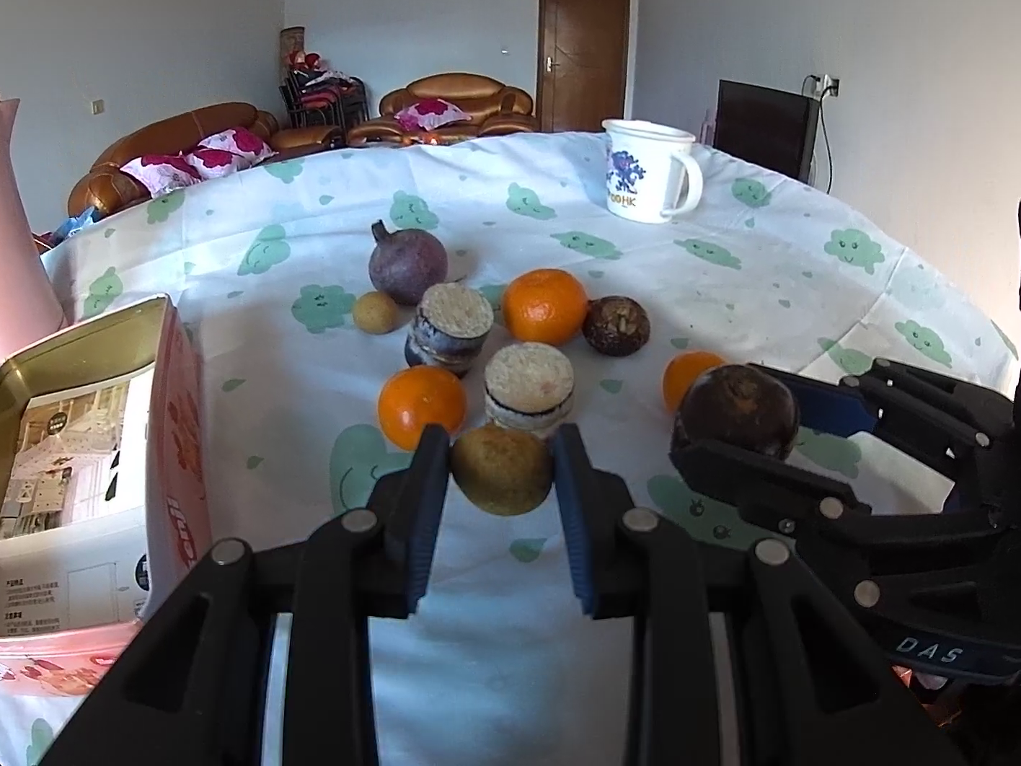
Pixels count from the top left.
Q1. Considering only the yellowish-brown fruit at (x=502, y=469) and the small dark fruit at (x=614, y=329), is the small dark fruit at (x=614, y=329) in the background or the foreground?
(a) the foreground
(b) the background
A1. b

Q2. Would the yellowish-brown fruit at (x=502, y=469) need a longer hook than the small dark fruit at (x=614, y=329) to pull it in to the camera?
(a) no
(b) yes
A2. a

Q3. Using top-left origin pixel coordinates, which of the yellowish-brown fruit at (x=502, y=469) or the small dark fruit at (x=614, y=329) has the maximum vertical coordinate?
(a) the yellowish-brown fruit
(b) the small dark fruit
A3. a

